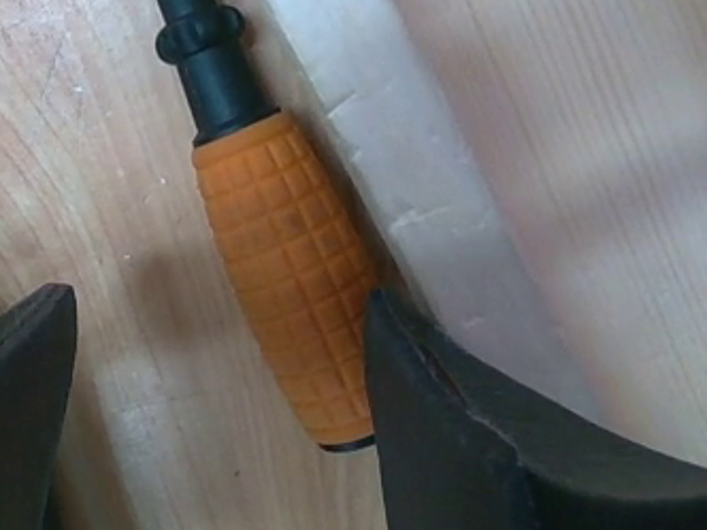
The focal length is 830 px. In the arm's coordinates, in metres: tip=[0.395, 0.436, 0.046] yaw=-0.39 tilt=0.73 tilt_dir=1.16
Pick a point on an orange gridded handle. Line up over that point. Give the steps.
Orange gridded handle: at (299, 267)
Where the gripper would land: (221, 275)
Error right in the image ≈ 0.014 m
Error up in the image ≈ 0.007 m
Image right, in the arm's axes = (cos(yaw), sin(yaw)) = (cos(-0.39), sin(-0.39)) = (0.925, -0.380)
Image up, in the arm's axes = (-sin(yaw), cos(yaw)) = (0.380, 0.925)
Move = error right * image right + error up * image up = 0.014 * (0.925, -0.380) + 0.007 * (0.380, 0.925) = (0.016, 0.001) m
Target = tip + move = (0.395, 0.436) + (0.016, 0.001) = (0.411, 0.437) m
Length of the move = sqrt(0.016^2 + 0.001^2) = 0.016 m
Lined up before moving (within 0.02 m)? 0.016 < 0.02, so yes
